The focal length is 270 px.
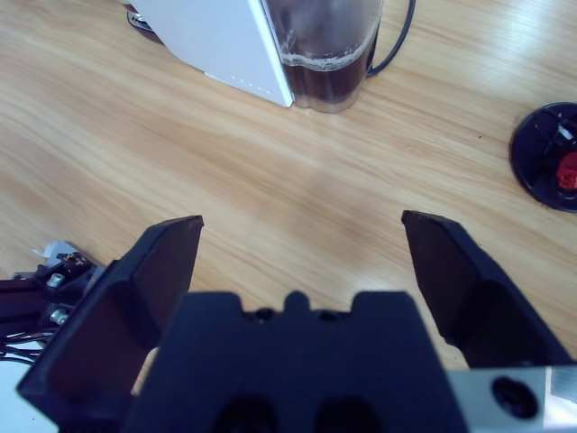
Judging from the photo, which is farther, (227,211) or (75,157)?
(75,157)

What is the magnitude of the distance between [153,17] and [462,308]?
1.164 ft

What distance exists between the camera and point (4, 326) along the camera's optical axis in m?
0.245

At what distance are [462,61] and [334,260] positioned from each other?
0.831 feet

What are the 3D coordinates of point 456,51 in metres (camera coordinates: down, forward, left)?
(-0.192, 0.286, -0.174)

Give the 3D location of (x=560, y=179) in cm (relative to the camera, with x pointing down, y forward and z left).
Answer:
(-4.4, 22.9, -23.2)

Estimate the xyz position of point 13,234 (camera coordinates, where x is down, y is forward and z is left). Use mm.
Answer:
(7, 359, 390)

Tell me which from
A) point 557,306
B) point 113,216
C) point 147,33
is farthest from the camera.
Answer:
point 147,33

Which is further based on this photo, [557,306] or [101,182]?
[101,182]

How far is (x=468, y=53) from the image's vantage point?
0.284 m

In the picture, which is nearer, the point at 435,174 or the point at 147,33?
the point at 435,174

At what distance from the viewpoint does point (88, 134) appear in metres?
0.356

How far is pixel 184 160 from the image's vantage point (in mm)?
326

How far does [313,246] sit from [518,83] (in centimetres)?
27.3

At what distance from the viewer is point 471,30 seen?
0.940ft

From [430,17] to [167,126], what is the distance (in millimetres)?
335

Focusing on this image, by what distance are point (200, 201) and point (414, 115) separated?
25.7 cm

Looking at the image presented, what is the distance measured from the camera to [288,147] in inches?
12.04

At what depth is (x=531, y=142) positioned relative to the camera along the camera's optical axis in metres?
0.255

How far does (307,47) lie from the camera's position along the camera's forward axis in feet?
0.700

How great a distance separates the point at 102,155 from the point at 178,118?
0.114 m

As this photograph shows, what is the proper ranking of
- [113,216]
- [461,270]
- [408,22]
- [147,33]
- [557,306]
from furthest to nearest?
[147,33] → [113,216] → [408,22] → [557,306] → [461,270]

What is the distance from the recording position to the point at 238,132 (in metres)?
0.319
